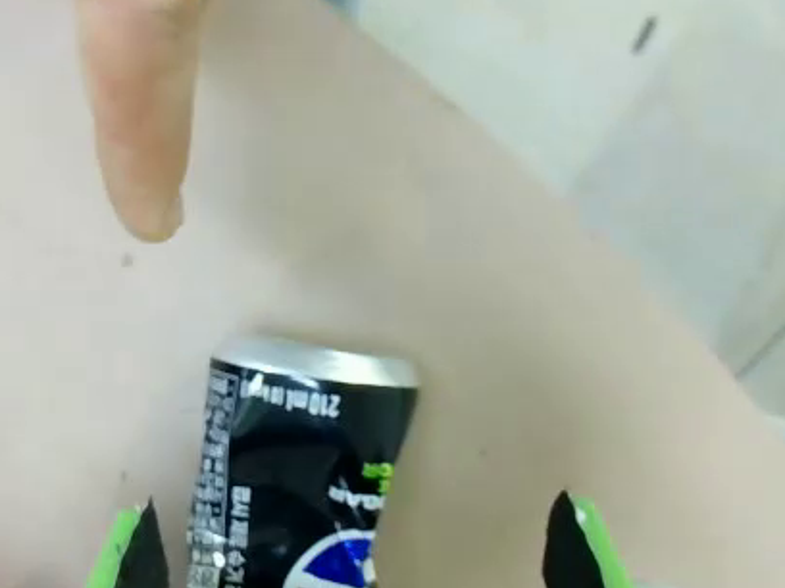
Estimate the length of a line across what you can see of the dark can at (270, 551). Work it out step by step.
True span ~ 4.3 cm
Endpoints: (188, 546), (372, 559)
Span in pixels = sqrt((372 - 188)**2 + (559 - 546)**2) = 184 px
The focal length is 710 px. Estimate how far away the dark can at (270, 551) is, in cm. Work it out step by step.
Distance from the camera = focal length * true span / span in pixels = 710 * 4.3 / 184 = 16.6 cm
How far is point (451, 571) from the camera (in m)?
0.198
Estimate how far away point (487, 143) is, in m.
0.193
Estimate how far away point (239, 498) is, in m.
0.152
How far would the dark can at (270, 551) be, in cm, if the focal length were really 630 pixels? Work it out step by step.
Distance from the camera = focal length * true span / span in pixels = 630 * 4.3 / 184 = 14.7 cm
